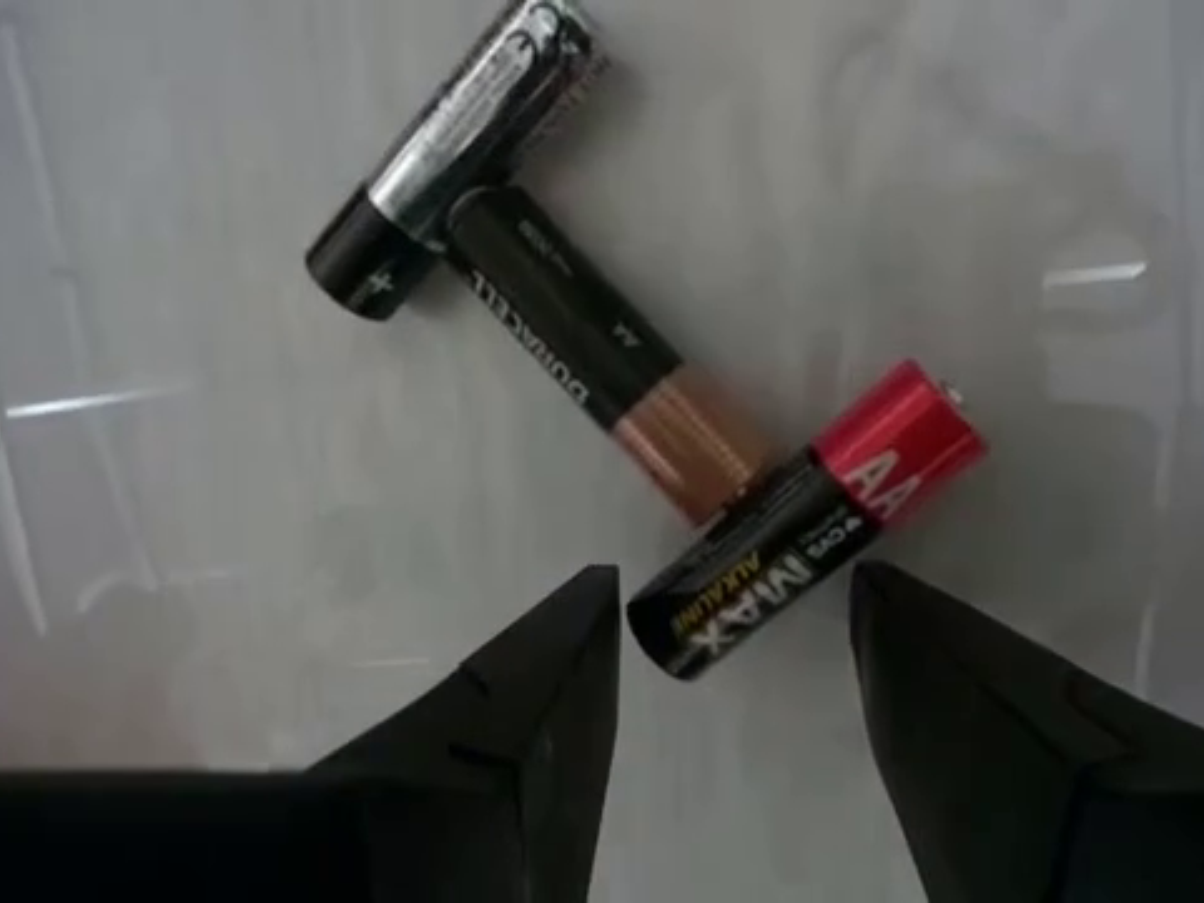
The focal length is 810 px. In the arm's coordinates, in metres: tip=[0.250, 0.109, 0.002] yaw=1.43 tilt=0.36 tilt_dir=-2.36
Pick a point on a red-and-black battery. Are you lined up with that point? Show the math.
Red-and-black battery: at (806, 525)
Going straight down, the gripper lands at: (730, 600)
Gap right in the picture ≈ 0.011 m
Gap up in the picture ≈ 0.013 m
Picture right, in the arm's axes = (cos(yaw), sin(yaw)) = (cos(1.43), sin(1.43)) = (0.140, 0.990)
Picture up, in the arm's axes = (-sin(yaw), cos(yaw)) = (-0.990, 0.140)
Move = gap right × picture right + gap up × picture up = 0.011 × (0.140, 0.990) + 0.013 × (-0.990, 0.140) = (-0.011, 0.013) m
Target = tip + move = (0.250, 0.109) + (-0.011, 0.013) = (0.239, 0.122) m
Length of the move = √((-0.011)² + 0.013²) = 0.017 m
Lined up (within 0.02 m)? 0.017 < 0.02, so yes
